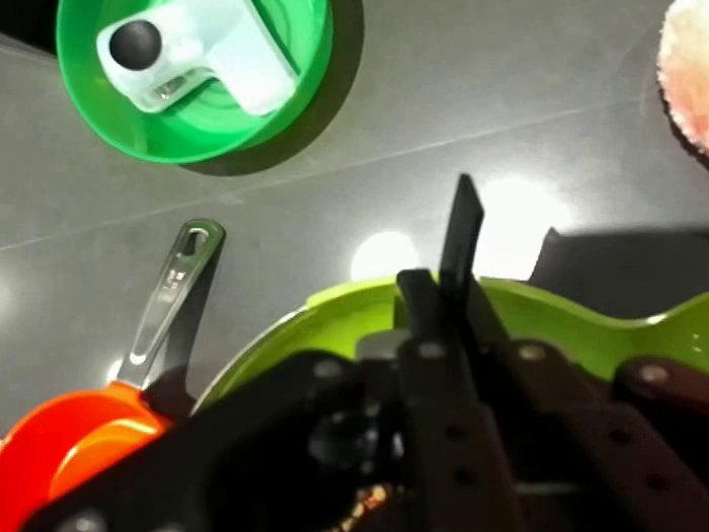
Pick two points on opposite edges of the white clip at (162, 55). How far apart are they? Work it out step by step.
Real size ≈ 6.8 cm
Edge pixels: (112, 83), (254, 5)
Apparent size = √((254 - 112)² + (83 - 5)²) = 162 px
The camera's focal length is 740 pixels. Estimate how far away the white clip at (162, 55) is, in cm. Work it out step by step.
Depth = focal length · real size / apparent size = 740 · 6.8 / 162 = 31.1 cm
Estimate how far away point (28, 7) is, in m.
0.33
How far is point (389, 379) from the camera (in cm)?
12.8
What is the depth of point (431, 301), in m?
0.15
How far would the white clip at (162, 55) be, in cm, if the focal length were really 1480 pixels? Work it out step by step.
Depth = focal length · real size / apparent size = 1480 · 6.8 / 162 = 62.1 cm
